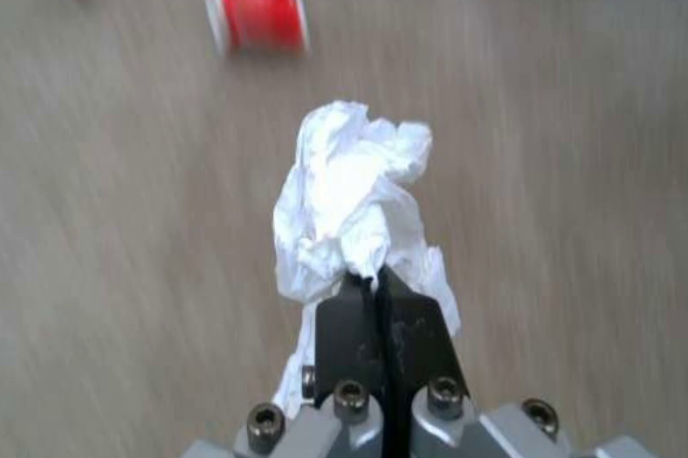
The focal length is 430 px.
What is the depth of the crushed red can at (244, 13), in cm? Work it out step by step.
Real size ≈ 10.1 cm
Edge pixels: (208, 13), (304, 13)
Apparent size = 304 − 208 = 96 px
Depth = focal length × real size / apparent size = 430 × 10.1 / 96 = 45.2 cm
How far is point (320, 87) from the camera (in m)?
0.41
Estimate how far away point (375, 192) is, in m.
0.14
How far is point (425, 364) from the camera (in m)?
0.10
